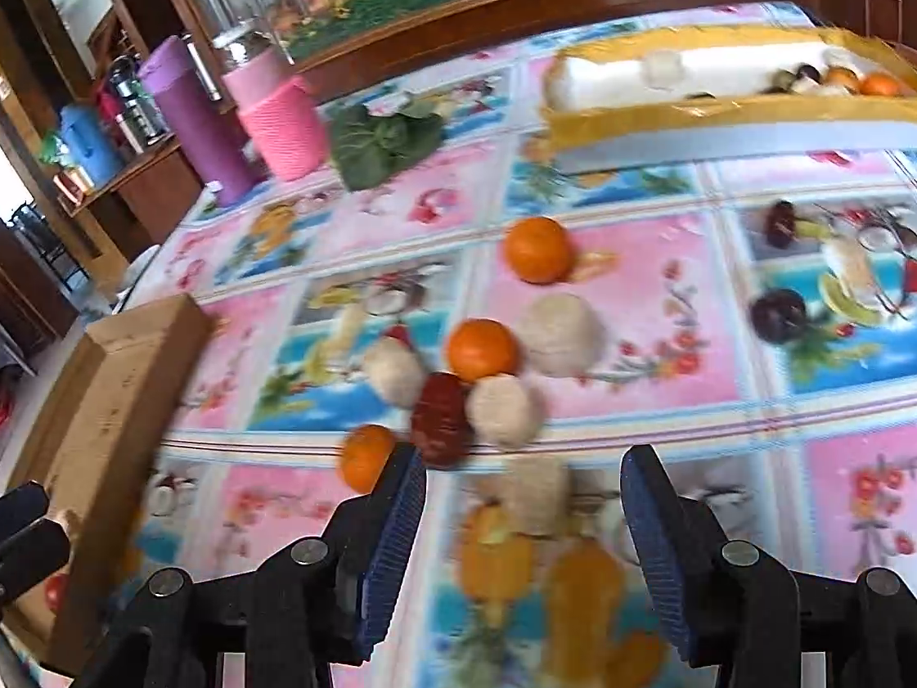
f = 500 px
**Question:** Measured from the yellow box located at (740,120), is the pale nut up or down in the camera frame?
**Answer:** down

**Question:** Seen from the camera, does the pale nut appear closer or farther than the yellow box located at (740,120)?
**Answer:** closer

**Question:** Down or up: in the picture, where is the red date compared with the yellow box located at (740,120)?
**Answer:** down

**Question:** What horizontal direction, left or right, takes the red date to the yellow box located at (740,120) in this picture?
**Answer:** right

**Question:** In this image, would the yellow box located at (740,120) be right or left of the pale nut?
**Answer:** right

